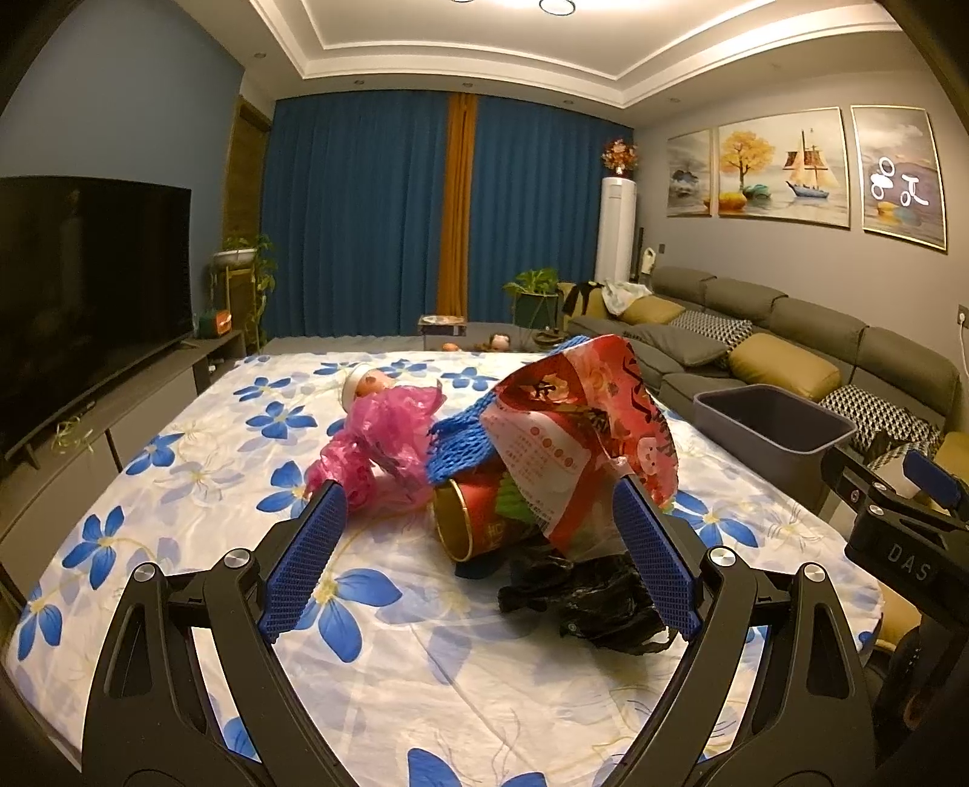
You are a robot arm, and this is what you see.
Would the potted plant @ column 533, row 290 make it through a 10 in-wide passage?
yep
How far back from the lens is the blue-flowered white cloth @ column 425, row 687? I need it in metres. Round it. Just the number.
0.15
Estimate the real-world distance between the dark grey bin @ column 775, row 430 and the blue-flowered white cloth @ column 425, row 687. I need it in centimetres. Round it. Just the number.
67
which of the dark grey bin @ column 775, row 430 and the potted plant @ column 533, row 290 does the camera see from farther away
potted plant
